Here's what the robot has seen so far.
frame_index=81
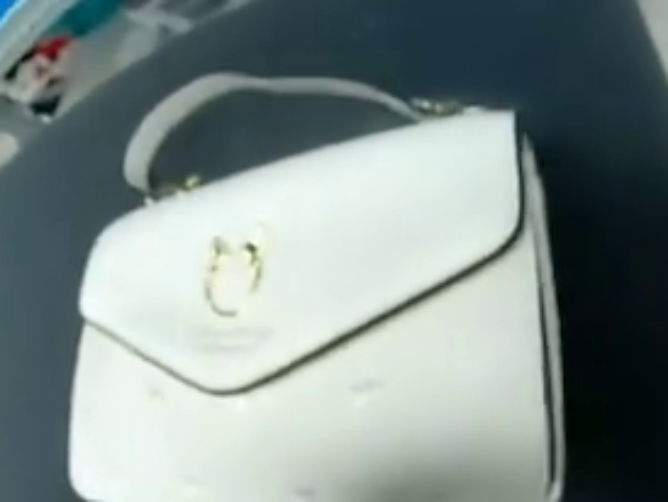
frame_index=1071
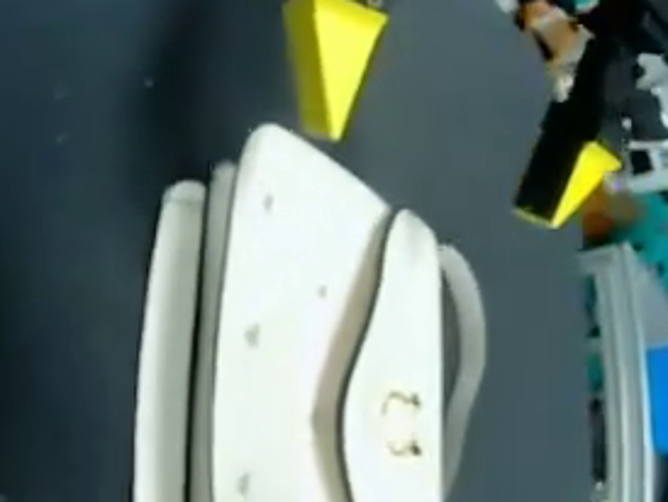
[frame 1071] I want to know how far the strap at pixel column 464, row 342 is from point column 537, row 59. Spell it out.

Fifty-five centimetres

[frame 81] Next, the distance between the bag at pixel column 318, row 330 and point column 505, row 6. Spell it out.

Eighteen centimetres

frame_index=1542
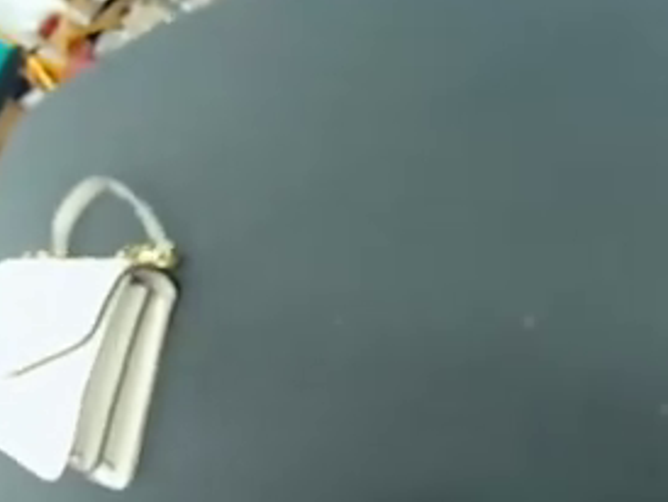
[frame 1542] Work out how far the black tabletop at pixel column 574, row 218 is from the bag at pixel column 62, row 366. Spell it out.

Twenty-eight centimetres

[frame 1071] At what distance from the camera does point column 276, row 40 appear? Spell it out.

Twenty-nine centimetres

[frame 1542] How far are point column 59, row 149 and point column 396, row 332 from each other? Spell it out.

Fifty-two centimetres

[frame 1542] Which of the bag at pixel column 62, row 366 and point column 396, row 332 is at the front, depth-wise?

Point column 396, row 332

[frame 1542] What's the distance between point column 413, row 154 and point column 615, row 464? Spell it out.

Eighteen centimetres

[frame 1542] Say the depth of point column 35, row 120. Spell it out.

Sixty-nine centimetres

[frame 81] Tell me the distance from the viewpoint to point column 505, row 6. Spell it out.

Twenty-two centimetres

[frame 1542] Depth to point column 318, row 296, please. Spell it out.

Twenty-six centimetres

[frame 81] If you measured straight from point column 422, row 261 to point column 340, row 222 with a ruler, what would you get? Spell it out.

Three centimetres

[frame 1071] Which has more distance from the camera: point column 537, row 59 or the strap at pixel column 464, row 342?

Point column 537, row 59

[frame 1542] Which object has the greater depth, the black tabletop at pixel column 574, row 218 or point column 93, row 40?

Point column 93, row 40

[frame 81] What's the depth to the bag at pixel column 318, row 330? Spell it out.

Fifteen centimetres

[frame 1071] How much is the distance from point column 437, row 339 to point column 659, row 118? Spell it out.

Two hundred thirteen centimetres

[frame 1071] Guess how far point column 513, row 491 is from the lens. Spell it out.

Thirty-four centimetres

